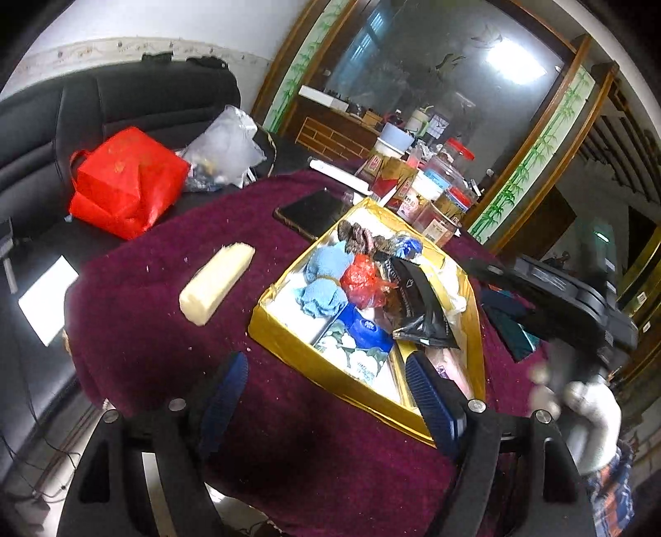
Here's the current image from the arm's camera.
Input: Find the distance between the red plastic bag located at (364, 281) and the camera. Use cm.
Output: 24.5 cm.
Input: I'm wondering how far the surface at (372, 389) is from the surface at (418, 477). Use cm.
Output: 10.1 cm.
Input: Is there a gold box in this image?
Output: Yep.
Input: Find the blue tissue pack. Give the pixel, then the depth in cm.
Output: (360, 343), 19.5 cm
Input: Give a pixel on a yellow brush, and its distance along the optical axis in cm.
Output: I can't spot any yellow brush.
